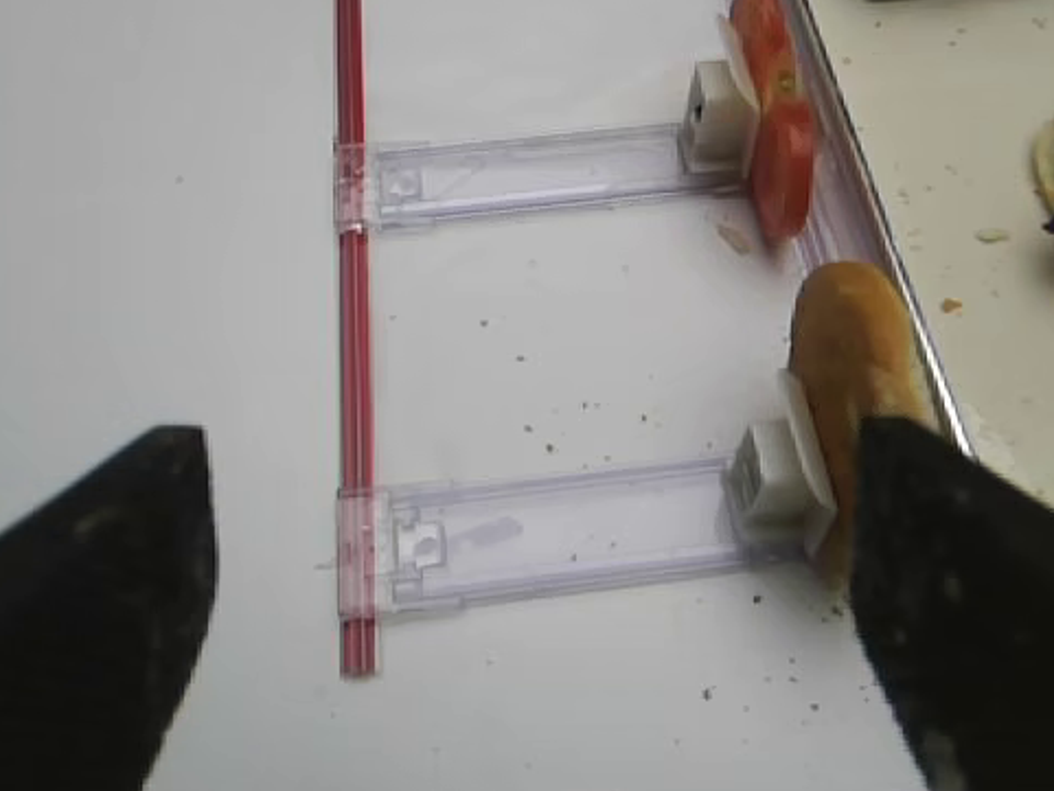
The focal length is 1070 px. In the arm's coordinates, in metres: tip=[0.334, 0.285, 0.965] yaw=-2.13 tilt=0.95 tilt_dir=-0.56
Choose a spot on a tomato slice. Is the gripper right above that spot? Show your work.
Tomato slice: pixel (783, 154)
Spot straight below the gripper: (518, 767)
Gap right in the picture ≈ 0.086 m
Gap up in the picture ≈ 0.173 m
Picture right, in the arm's axes = (cos(yaw), sin(yaw)) = (cos(-2.13), sin(-2.13)) = (-0.531, -0.848)
Picture up, in the arm's axes = (-sin(yaw), cos(yaw)) = (0.848, -0.531)
Move = gap right · picture right + gap up · picture up = 0.086 · (-0.531, -0.848) + 0.173 · (0.848, -0.531) = (0.101, -0.165) m
New position = tip + move = (0.334, 0.285) + (0.101, -0.165) = (0.435, 0.120) m
Length of the move = √(0.101² + (-0.165)²) = 0.193 m
Lined up (within 0.02 m)? 0.193 ≥ 0.02, so no
